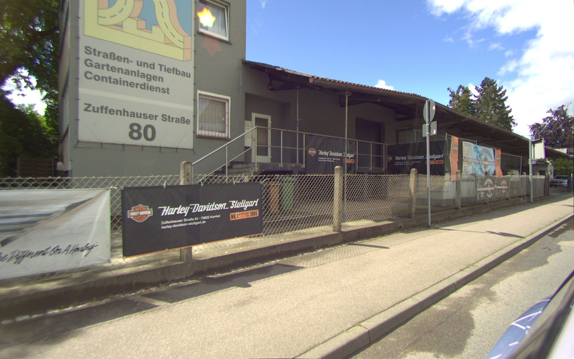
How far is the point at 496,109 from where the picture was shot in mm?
62410

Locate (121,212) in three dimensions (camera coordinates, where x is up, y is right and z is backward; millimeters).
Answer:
(-397, -1841, -3389)

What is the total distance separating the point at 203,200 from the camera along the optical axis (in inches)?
159

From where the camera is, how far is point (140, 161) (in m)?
8.38

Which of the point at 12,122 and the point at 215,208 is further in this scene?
the point at 12,122

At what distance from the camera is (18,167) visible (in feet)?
37.1

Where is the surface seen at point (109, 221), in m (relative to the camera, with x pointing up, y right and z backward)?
(-0.49, -1.96, -3.34)

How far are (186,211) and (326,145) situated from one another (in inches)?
303

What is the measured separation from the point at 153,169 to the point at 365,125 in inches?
439

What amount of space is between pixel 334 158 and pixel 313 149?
1.13m

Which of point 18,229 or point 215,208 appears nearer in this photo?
point 18,229

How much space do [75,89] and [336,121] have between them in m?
9.99

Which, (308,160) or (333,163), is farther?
(333,163)

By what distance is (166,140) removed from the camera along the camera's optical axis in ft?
29.0

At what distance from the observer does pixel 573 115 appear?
61975mm

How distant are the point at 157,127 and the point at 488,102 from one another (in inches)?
2882

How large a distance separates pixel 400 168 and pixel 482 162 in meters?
4.45

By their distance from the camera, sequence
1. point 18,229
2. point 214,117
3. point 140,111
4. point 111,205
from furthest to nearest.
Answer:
point 214,117 → point 140,111 → point 111,205 → point 18,229

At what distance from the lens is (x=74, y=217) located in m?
3.14

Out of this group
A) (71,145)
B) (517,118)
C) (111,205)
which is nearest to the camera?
(111,205)

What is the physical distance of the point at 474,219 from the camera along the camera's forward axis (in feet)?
29.8

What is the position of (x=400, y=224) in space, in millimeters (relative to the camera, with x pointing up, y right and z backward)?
(-1132, 2864, -7269)

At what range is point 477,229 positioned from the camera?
743cm
